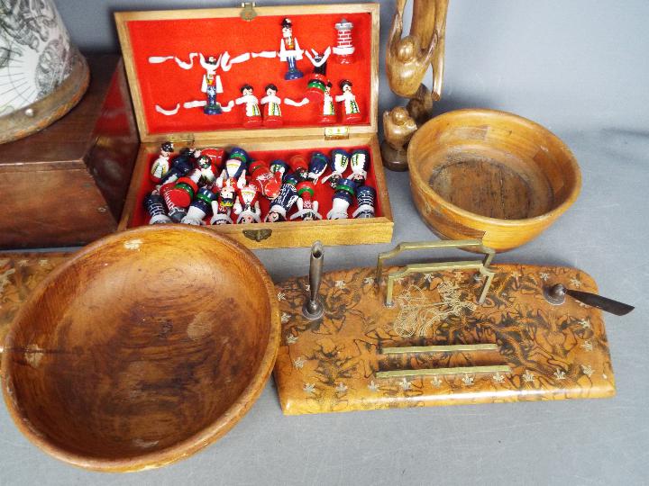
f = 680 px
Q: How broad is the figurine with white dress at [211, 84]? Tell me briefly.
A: Around 0.022 metres, I'd say.
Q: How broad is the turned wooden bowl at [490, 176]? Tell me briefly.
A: Around 0.189 metres, I'd say.
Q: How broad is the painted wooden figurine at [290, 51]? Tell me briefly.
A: Around 0.026 metres, I'd say.
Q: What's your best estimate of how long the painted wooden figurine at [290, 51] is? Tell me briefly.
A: around 0.067 metres
